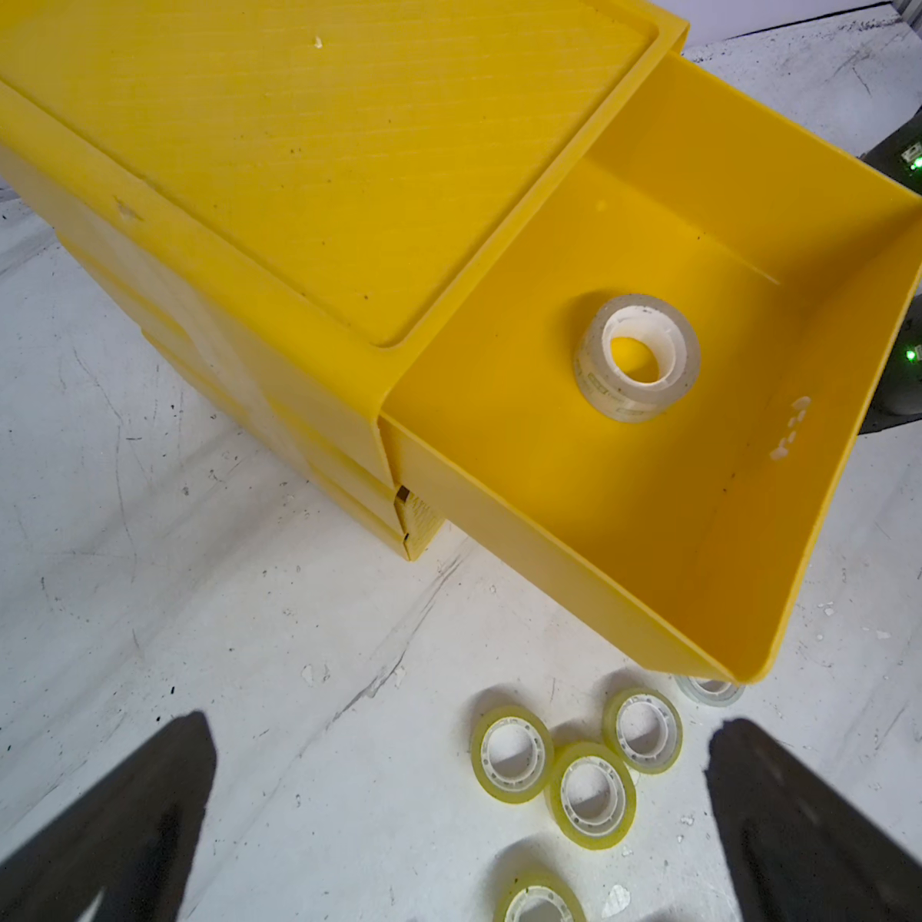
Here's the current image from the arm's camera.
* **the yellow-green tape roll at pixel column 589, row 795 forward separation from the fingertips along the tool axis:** 0.12 m.
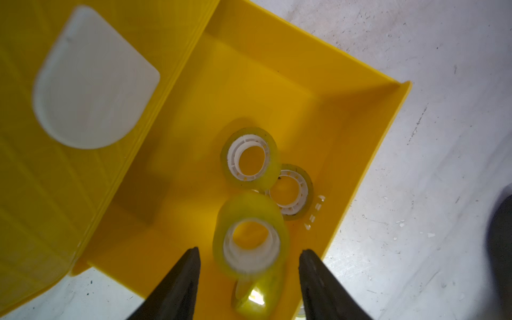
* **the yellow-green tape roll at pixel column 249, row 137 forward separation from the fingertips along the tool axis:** 0.07 m.
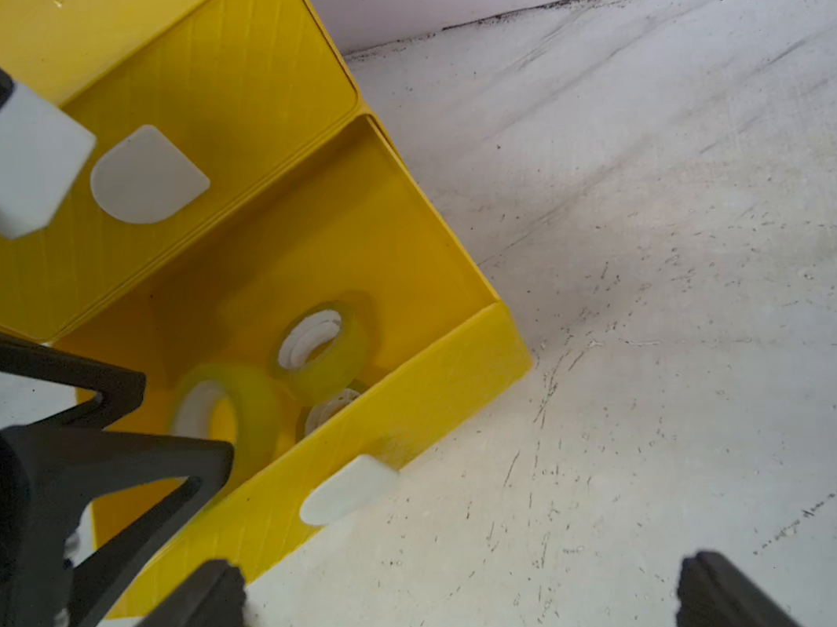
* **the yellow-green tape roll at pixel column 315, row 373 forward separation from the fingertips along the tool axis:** 0.14 m.
